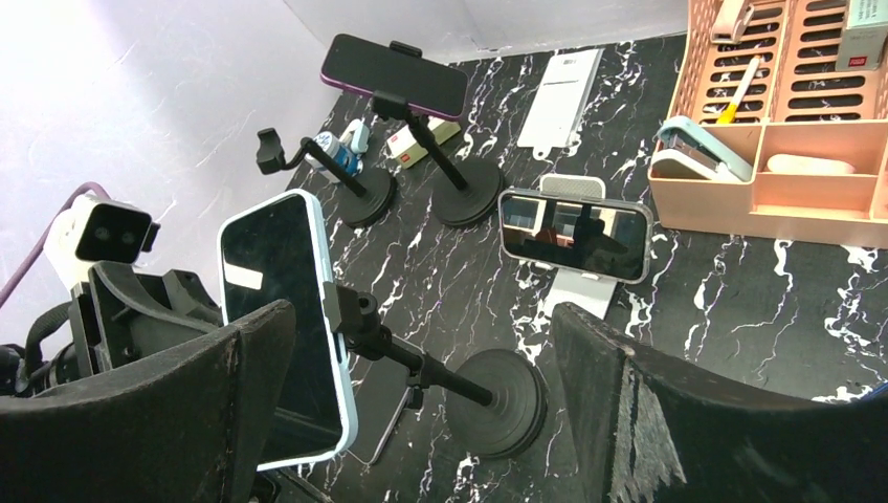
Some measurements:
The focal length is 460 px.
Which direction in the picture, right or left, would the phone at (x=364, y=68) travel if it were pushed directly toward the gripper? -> Right
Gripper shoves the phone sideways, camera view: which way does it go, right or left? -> Left
